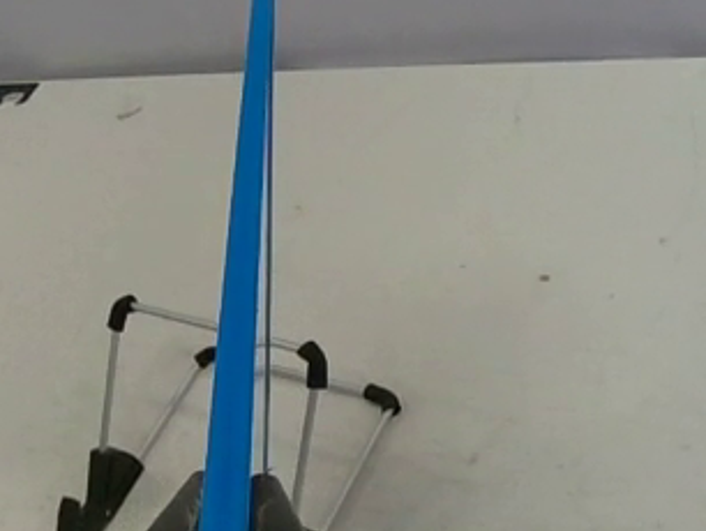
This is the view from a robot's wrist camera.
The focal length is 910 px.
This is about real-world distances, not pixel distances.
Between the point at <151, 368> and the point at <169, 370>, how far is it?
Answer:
Around 16mm.
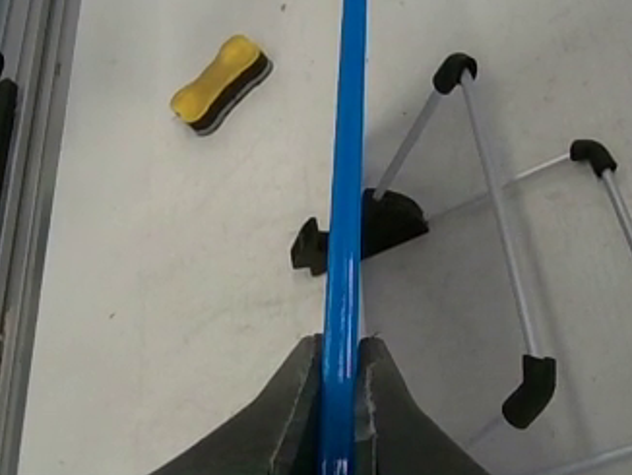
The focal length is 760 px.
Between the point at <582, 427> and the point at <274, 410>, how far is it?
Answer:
Around 246mm.
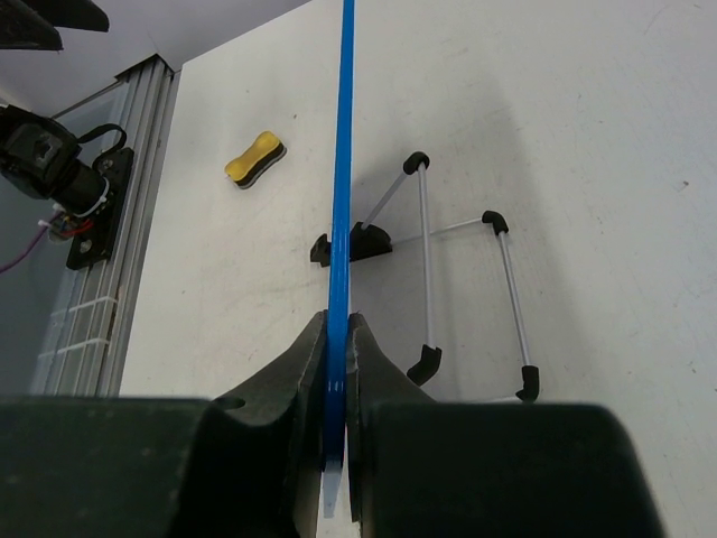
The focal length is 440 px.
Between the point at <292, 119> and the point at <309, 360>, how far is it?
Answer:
Around 492mm.
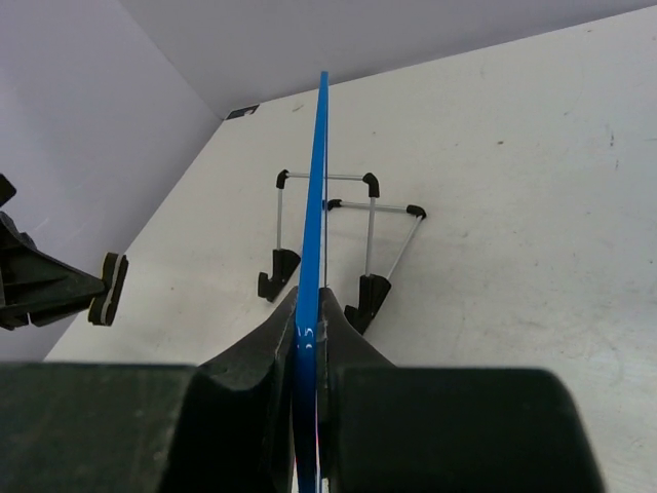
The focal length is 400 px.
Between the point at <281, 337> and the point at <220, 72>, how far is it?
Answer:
Around 953mm.
